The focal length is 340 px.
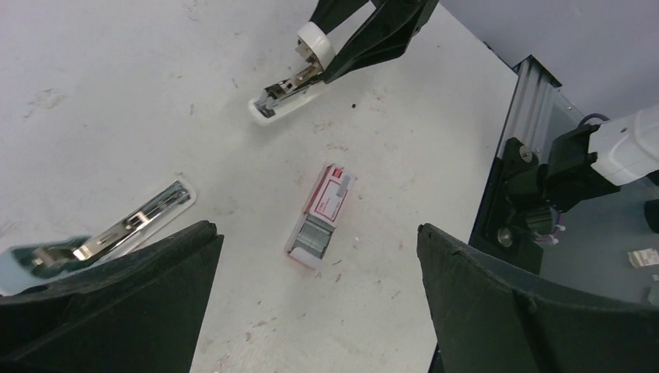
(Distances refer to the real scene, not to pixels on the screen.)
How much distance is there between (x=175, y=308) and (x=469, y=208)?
0.466 meters

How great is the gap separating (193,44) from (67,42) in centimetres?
11.8

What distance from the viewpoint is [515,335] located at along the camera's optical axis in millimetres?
70

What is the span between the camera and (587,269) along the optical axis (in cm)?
57.5

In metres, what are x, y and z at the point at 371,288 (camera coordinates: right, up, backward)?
(0.051, -0.116, -0.397)

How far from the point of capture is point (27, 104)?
0.301m

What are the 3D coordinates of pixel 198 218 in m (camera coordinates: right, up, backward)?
(-0.130, -0.028, -0.337)

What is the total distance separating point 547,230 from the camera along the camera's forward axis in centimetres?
51.4

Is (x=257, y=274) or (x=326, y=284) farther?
(x=326, y=284)

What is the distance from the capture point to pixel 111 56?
0.340 meters

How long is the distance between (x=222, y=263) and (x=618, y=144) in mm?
446

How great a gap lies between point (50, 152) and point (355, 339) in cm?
35.2

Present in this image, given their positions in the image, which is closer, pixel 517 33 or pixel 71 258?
pixel 71 258

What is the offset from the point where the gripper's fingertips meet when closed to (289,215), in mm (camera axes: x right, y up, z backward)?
(-38, -11, -228)

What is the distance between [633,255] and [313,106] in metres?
0.674

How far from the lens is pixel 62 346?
2.46 inches

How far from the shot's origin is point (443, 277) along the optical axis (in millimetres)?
113

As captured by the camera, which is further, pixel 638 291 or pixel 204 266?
pixel 638 291

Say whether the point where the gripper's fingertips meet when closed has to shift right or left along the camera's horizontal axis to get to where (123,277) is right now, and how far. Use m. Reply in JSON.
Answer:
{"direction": "left", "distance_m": 0.045}

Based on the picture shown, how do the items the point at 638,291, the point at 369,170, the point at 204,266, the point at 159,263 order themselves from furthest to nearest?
the point at 638,291, the point at 369,170, the point at 204,266, the point at 159,263

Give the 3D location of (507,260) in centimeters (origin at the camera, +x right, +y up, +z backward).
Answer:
(26.7, -10.4, -49.5)

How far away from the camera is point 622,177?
0.379 meters

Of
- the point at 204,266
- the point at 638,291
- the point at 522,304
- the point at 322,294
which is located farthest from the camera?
the point at 638,291

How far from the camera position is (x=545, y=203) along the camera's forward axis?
47.1 centimetres

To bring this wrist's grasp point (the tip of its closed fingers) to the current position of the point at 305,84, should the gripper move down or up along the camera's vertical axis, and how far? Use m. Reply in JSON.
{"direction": "up", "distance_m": 0.116}

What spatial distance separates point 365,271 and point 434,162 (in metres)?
0.196

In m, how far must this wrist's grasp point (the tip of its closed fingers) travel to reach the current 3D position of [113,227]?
0.216
